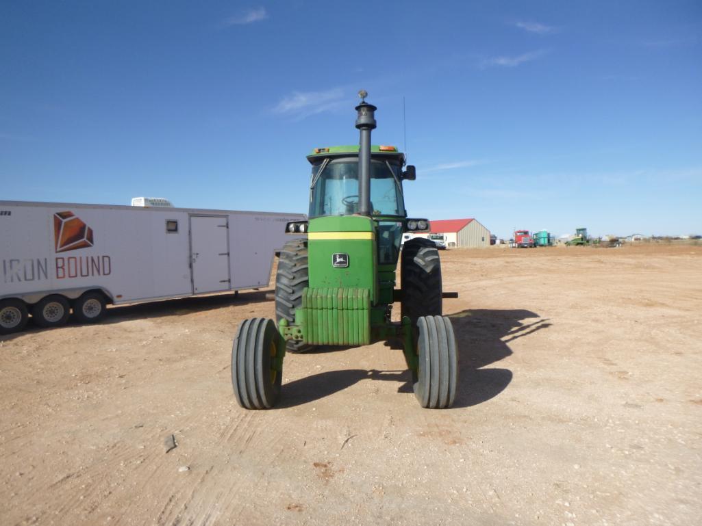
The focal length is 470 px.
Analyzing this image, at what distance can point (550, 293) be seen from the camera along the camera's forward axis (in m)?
14.4

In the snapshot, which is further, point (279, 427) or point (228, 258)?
point (228, 258)

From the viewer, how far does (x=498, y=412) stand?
4875 mm

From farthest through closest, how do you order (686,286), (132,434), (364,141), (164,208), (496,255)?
(496,255)
(686,286)
(164,208)
(364,141)
(132,434)

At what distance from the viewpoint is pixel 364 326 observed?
15.5 feet

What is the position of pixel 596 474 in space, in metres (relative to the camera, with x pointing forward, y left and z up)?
(3.57, -1.85, -1.60)

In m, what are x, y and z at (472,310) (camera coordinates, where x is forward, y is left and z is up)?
(11.62, -2.98, -1.18)

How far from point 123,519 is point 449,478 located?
2288 millimetres

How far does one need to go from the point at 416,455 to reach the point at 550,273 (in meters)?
20.0

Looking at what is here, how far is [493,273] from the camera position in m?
22.2

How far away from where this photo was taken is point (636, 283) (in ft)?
54.4

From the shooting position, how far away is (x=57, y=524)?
3031mm

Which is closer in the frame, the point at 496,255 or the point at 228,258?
the point at 228,258

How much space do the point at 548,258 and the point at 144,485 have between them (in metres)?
32.7

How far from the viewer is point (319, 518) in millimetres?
3100

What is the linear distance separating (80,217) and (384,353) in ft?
25.3

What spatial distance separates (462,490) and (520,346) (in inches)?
187

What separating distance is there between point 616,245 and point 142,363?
5926 centimetres

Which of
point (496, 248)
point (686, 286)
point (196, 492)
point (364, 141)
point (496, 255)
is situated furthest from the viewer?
point (496, 248)

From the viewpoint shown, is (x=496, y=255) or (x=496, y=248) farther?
(x=496, y=248)

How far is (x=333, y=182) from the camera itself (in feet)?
22.2

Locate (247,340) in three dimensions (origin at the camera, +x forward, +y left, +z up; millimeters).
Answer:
(4785, 1048, -791)

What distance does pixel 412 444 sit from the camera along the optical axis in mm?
4152
